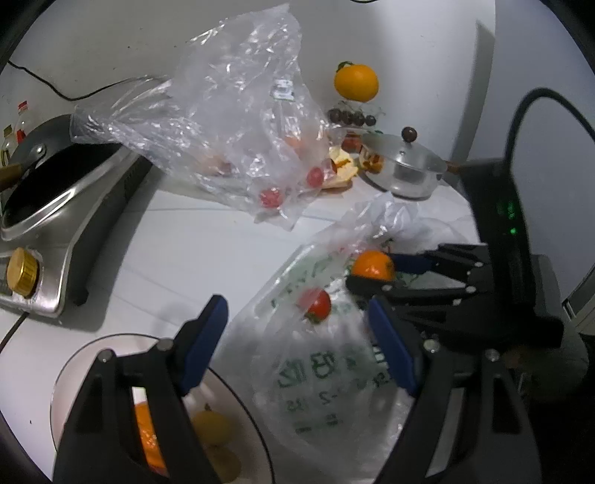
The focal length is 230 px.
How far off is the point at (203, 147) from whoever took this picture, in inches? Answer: 10.4
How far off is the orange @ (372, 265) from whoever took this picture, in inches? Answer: 7.5
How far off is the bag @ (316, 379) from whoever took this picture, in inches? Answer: 5.8
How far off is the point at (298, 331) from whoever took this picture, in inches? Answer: 6.5
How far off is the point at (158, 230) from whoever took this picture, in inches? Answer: 9.8
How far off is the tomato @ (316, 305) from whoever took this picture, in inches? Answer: 6.6
